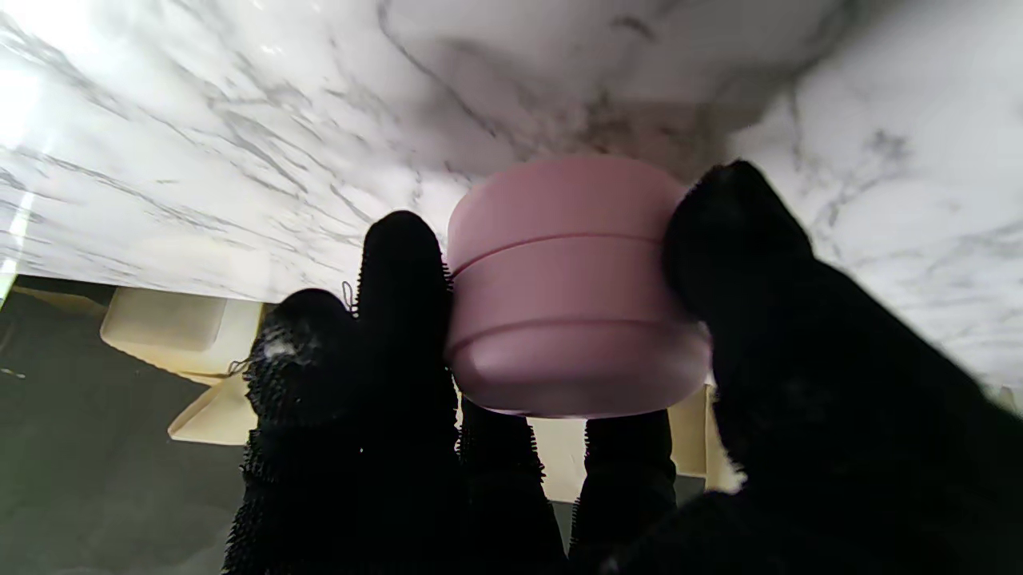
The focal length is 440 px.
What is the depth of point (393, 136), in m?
0.12
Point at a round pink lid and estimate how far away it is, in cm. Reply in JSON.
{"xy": [571, 288], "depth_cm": 8.3}
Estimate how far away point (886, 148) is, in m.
0.10
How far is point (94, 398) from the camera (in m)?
0.41
